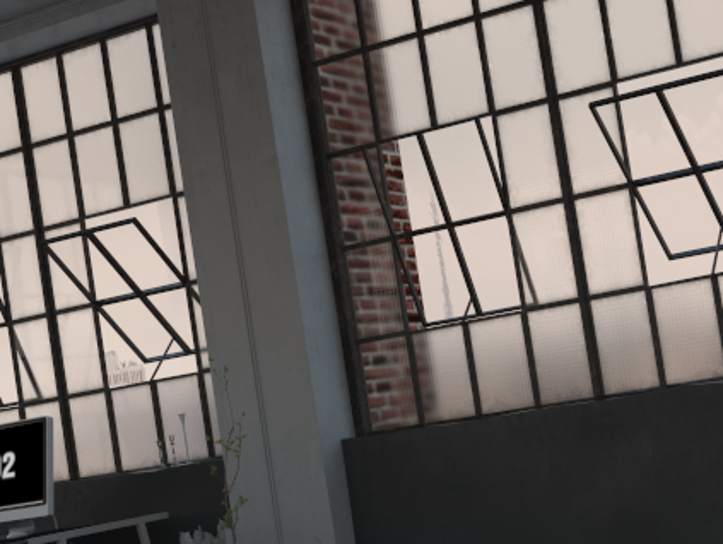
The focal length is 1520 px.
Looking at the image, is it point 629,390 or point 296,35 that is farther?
point 296,35

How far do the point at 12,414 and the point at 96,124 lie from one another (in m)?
1.65

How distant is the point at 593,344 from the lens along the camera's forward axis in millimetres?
6590

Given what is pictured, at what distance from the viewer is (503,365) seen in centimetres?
685

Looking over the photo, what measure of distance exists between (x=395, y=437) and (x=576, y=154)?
1534 mm

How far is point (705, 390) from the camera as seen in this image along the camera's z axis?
6.16 meters

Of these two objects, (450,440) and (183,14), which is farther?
(183,14)

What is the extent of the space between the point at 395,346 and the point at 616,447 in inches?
50.0

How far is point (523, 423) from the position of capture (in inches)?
260

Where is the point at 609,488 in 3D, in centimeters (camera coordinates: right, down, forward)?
(106, 92, 638)

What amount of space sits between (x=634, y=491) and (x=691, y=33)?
1962 millimetres

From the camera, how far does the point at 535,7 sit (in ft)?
22.1

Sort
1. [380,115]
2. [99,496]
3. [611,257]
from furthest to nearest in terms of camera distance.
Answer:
[99,496] → [380,115] → [611,257]

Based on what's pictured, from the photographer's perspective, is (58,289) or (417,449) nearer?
(417,449)

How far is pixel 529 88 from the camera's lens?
679 cm

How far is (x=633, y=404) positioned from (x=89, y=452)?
125 inches

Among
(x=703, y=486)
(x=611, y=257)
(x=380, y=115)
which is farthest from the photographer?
(x=380, y=115)

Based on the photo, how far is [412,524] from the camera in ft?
22.7

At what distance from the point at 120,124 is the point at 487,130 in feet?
97.9

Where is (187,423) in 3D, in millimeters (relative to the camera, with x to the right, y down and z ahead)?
(-876, 771, 7823)

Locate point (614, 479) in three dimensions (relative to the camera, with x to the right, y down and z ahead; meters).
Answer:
(1.08, 0.89, 6.37)

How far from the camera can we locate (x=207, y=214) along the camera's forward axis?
7347mm

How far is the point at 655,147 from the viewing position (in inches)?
250
